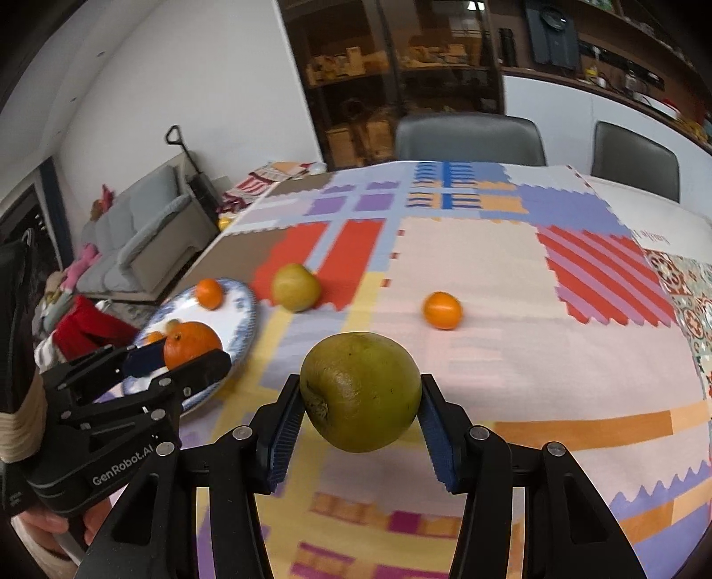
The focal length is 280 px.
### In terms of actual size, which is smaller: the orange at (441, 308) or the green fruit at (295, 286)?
The orange

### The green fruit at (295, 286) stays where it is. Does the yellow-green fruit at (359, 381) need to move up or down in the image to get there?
Up

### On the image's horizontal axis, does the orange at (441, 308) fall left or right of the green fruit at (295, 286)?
Right

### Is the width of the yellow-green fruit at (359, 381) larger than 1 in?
Yes

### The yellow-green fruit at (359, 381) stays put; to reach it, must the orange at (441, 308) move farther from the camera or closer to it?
Closer

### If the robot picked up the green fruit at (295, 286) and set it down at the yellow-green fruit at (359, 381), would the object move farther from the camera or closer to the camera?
Closer

